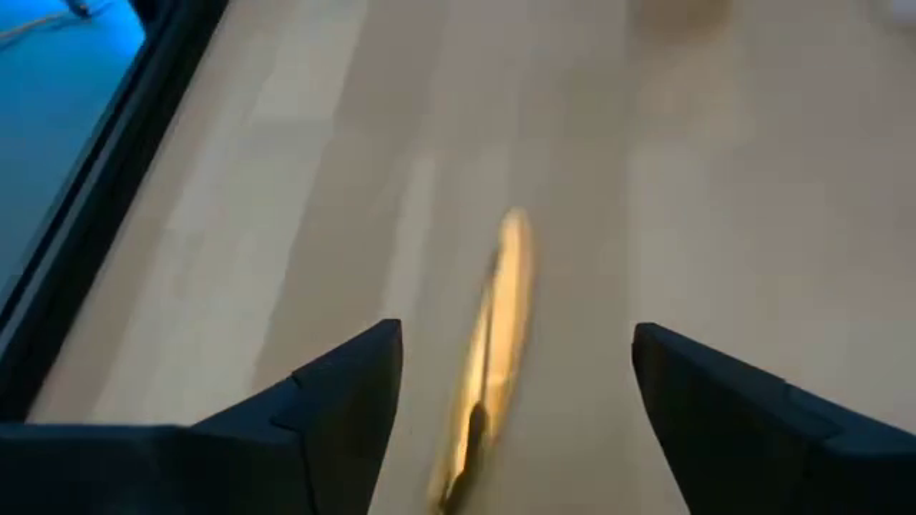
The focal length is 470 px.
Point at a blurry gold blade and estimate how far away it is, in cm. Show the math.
Location: (487, 356)
Edge pixels: (467, 359), (518, 372)
Apparent size = sqrt((518 - 467)^2 + (372 - 359)^2) = 53 px
True size ≈ 1.9 cm
Depth = focal length * true size / apparent size = 470 * 1.9 / 53 = 16.8 cm
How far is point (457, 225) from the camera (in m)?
0.20
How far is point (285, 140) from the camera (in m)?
0.24
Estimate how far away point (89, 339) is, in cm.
20.6
